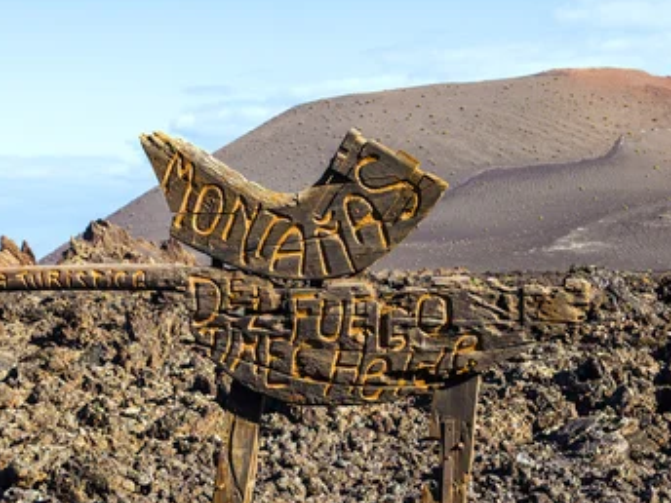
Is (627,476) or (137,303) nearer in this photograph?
(627,476)

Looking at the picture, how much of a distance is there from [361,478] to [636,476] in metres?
2.19

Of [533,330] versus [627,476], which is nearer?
[533,330]

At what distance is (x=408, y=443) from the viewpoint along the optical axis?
1080cm

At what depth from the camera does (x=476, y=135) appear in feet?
168

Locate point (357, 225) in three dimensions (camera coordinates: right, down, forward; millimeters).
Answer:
(145, -170, 7758)

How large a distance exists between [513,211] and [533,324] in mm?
35314

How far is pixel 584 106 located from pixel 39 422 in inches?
1773

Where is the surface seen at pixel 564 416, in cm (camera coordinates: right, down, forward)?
(219, 157, 1145)

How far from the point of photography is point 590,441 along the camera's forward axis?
34.2ft

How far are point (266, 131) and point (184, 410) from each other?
44.3 metres

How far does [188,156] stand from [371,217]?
1.26m

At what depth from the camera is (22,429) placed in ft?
37.0

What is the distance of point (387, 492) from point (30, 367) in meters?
5.53

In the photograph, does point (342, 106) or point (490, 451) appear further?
point (342, 106)

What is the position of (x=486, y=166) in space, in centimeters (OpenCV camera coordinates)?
(606, -340, 4836)

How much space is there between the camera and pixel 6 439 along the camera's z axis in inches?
434

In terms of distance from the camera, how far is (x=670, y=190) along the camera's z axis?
42603mm

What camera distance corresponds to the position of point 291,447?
10374 millimetres

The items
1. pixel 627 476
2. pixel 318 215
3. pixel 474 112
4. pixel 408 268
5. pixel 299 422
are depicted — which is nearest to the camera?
pixel 318 215

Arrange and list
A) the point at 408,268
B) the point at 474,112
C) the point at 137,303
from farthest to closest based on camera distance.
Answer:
the point at 474,112, the point at 408,268, the point at 137,303

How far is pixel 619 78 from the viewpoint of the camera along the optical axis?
5628 centimetres

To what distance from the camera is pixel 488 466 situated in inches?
391
